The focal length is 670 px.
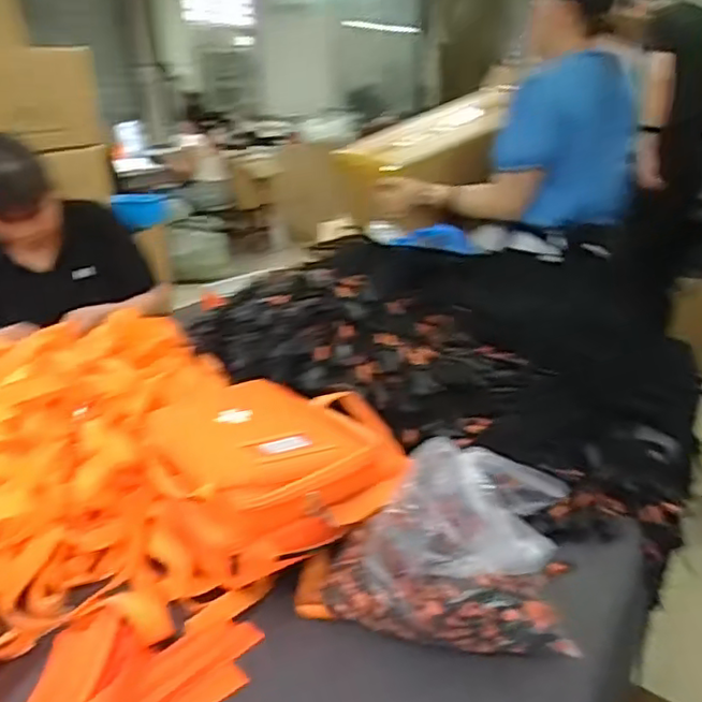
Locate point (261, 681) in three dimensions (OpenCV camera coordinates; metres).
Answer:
(-0.088, 0.325, 0.620)

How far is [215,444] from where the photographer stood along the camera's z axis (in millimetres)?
799

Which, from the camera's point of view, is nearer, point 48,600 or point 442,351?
point 48,600

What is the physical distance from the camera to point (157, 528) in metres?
0.761

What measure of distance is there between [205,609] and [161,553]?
9.1 cm

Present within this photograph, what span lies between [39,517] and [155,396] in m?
0.256

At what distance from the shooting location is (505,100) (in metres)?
1.470

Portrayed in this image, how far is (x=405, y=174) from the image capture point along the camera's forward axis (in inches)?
63.56

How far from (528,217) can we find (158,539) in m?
1.128

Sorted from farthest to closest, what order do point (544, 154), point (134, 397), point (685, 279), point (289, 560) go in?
point (685, 279), point (544, 154), point (134, 397), point (289, 560)

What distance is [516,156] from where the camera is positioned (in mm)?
1460

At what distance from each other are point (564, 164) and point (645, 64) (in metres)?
0.833

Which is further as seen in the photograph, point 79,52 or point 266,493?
point 79,52

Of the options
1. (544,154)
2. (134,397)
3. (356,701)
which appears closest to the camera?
(356,701)

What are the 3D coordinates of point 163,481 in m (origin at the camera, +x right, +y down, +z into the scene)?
(-0.215, 0.153, 0.747)

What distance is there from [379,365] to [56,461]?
428 mm

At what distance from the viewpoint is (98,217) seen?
5.071 feet

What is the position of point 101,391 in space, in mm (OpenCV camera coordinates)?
(-350, 61, 925)

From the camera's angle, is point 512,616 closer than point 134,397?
Yes

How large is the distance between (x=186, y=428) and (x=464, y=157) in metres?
0.979

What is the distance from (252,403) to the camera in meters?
0.840

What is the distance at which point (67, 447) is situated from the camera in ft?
2.621

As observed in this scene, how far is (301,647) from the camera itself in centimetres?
65.6
